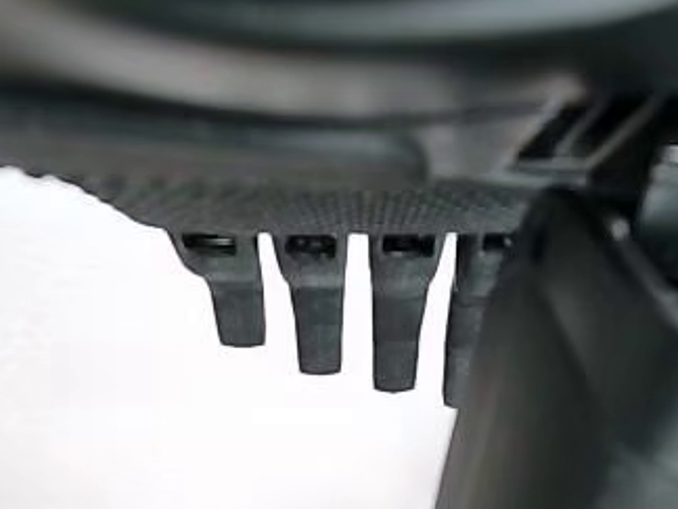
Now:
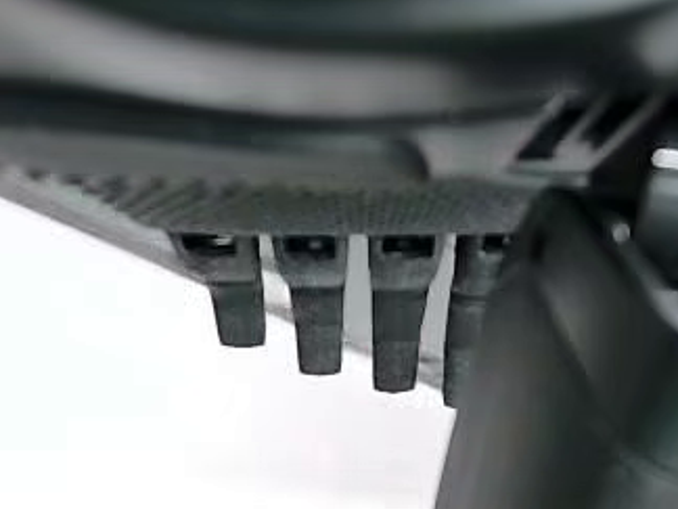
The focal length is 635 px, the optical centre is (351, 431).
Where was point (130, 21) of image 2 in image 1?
on the gripper
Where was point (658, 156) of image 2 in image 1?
on the gripper
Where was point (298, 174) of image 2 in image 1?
on the gripper
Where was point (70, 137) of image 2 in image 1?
on the gripper
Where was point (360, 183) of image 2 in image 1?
on the gripper
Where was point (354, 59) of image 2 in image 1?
on the gripper
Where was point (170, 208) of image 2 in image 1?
on the gripper
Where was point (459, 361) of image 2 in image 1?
on the gripper
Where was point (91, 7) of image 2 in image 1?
on the gripper
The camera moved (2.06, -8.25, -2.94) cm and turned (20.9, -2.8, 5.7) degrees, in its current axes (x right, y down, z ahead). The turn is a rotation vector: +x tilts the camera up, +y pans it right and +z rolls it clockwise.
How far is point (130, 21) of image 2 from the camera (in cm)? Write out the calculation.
Match in image 1: it moves with the camera, so can't triangulate
Estimated depth ≈ 4.8 cm
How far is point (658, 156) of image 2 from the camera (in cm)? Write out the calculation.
Match in image 1: it moves with the camera, so can't triangulate
Estimated depth ≈ 5.1 cm
